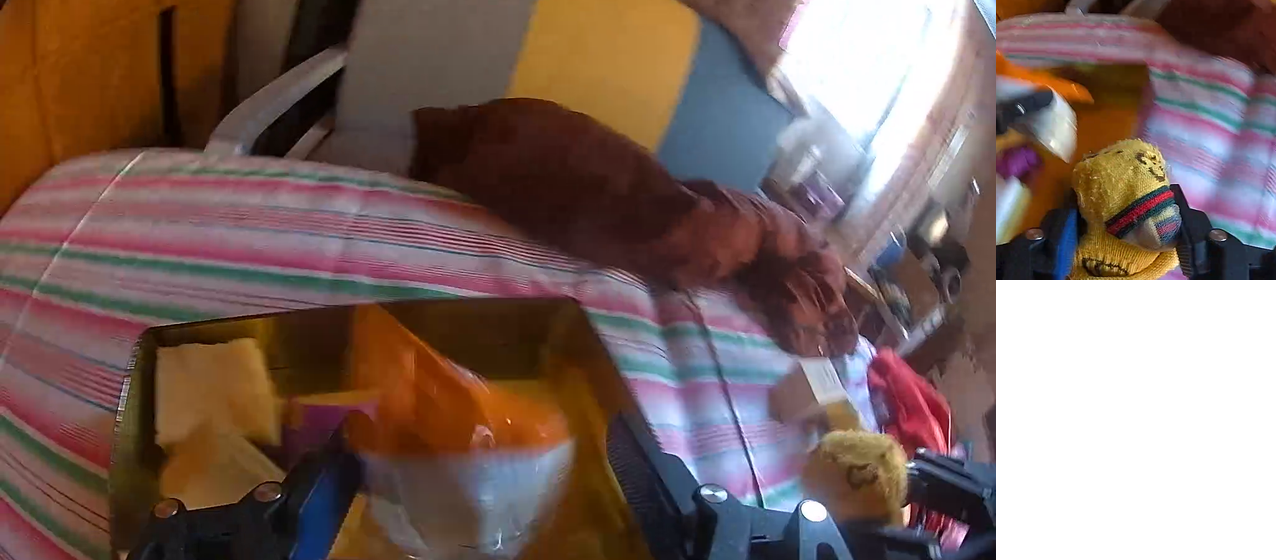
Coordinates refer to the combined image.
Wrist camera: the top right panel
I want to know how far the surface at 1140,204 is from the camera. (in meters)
0.088 meters.

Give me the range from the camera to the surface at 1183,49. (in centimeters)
38.6 centimeters.

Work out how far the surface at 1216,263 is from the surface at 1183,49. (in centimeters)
38.1 centimeters.

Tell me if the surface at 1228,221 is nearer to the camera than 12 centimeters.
No.

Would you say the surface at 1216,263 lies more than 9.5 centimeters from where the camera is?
No.

